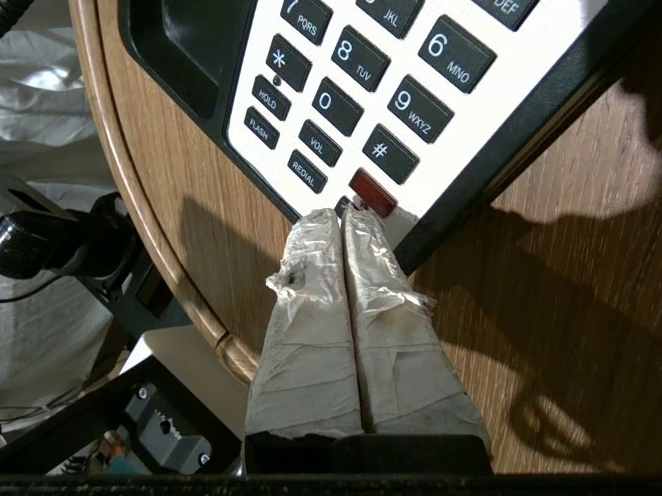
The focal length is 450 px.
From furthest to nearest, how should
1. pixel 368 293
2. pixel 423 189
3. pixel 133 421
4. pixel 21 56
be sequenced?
1. pixel 21 56
2. pixel 133 421
3. pixel 423 189
4. pixel 368 293

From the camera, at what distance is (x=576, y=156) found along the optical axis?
126 mm

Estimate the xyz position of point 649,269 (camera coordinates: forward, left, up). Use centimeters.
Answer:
(12.7, -8.7, -0.6)

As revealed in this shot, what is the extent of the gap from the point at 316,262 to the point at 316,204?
1.73 inches

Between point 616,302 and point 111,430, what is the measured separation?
10.78 inches

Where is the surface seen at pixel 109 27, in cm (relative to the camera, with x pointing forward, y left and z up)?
(24.1, 12.5, 12.5)

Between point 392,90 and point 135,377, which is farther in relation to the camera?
point 135,377

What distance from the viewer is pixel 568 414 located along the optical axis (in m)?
0.158

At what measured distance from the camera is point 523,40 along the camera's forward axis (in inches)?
3.42

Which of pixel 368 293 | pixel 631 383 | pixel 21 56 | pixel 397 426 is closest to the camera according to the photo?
pixel 397 426

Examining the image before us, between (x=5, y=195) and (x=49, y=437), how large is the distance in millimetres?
322

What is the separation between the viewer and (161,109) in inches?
9.21

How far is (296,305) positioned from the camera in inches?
3.60

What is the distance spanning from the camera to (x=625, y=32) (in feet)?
0.256

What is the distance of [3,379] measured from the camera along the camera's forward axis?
995 millimetres

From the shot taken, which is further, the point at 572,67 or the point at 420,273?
the point at 420,273

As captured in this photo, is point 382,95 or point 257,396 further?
point 382,95

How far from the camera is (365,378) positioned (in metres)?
0.079

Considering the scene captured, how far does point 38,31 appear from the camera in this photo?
38.6 cm

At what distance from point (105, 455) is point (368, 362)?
253 millimetres

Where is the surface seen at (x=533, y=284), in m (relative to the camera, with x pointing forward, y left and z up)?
(0.148, -0.065, -0.012)

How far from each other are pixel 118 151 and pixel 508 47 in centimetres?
25.2

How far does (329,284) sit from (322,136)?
0.172ft
